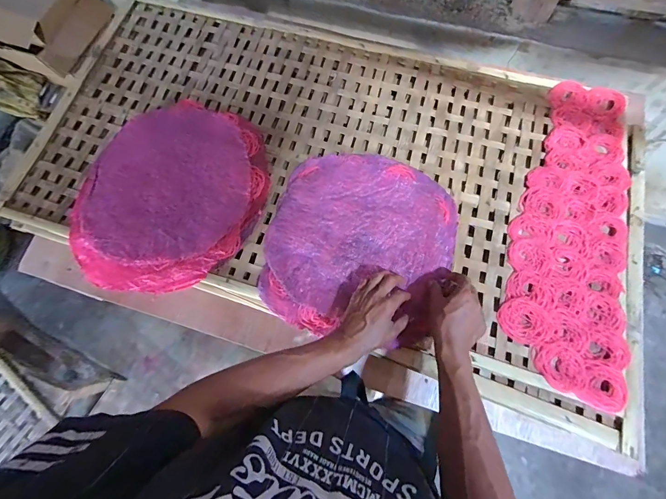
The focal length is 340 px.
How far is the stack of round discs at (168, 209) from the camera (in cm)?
68.5
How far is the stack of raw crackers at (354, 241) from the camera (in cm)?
63.4
